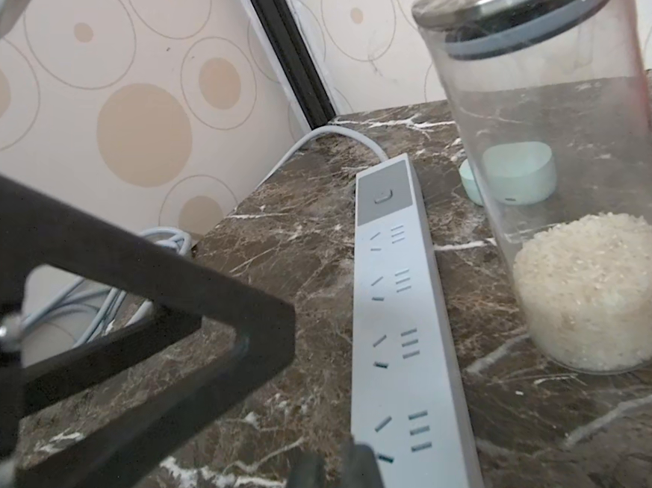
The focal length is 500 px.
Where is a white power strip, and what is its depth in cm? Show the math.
Position in the image: (408, 401)
Opposite edges: (352, 420), (464, 397)
Size in pixels = √((464 − 352)² + (420 − 397)²) = 114 px
Actual size ≈ 4.6 cm
Distance from the camera = focal length × actual size ÷ size in pixels = 500 × 4.6 ÷ 114 = 20.2 cm
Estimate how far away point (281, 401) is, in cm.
27.5
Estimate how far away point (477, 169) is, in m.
0.19
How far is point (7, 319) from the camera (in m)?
0.08
